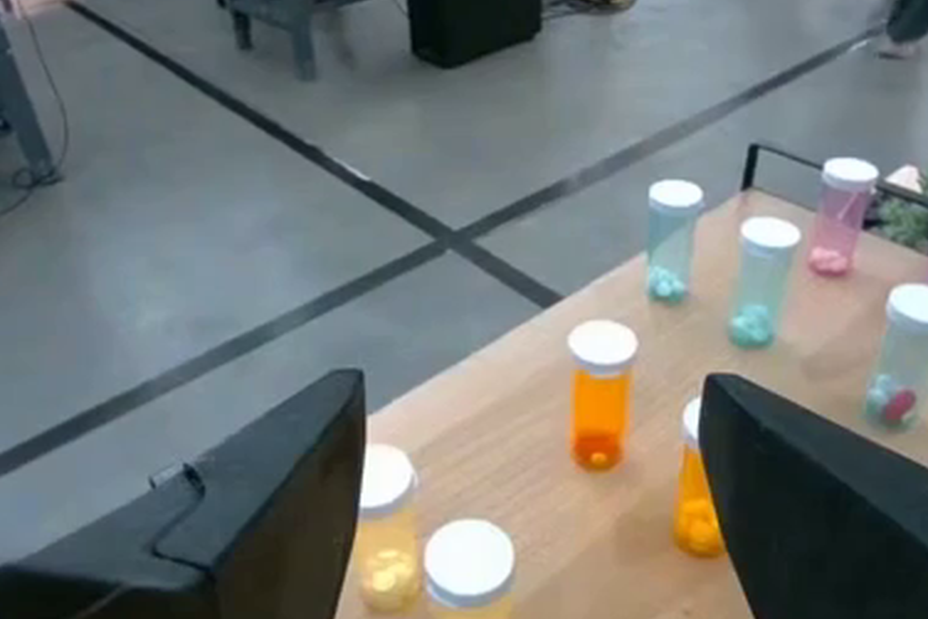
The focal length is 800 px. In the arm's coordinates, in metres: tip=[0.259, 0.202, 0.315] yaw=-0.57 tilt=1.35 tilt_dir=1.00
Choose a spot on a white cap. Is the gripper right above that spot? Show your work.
White cap: pixel (467, 558)
Where the gripper would land: below the image
Offset right in the image ≈ -0.018 m
Offset up in the image ≈ 0.067 m
Image right, in the arm's axes = (cos(yaw), sin(yaw)) = (cos(-0.57), sin(-0.57)) = (0.842, -0.540)
Image up, in the arm's axes = (-sin(yaw), cos(yaw)) = (0.540, 0.842)
Move = offset right · image right + offset up · image up = -0.018 · (0.842, -0.540) + 0.067 · (0.540, 0.842) = (0.021, 0.066) m
Target = tip + move = (0.259, 0.202) + (0.021, 0.066) = (0.280, 0.268) m
Length of the move = √(0.021² + 0.066²) = 0.069 m
Lined up (within 0.02 m)? 0.069 ≥ 0.02, so no
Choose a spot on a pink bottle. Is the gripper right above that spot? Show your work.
Pink bottle: pixel (847, 171)
Where the gripper would land: below the image
Offset right in the image ≈ 0.181 m
Offset up in the image ≈ 0.300 m
Image right, in the arm's axes = (cos(yaw), sin(yaw)) = (cos(-0.57), sin(-0.57)) = (0.842, -0.540)
Image up, in the arm's axes = (-sin(yaw), cos(yaw)) = (0.540, 0.842)
Move = offset right · image right + offset up · image up = 0.181 · (0.842, -0.540) + 0.300 · (0.540, 0.842) = (0.314, 0.155) m
Target = tip + move = (0.259, 0.202) + (0.314, 0.155) = (0.573, 0.357) m
Length of the move = √(0.314² + 0.155²) = 0.350 m
Lined up (within 0.02 m)? 0.350 ≥ 0.02, so no
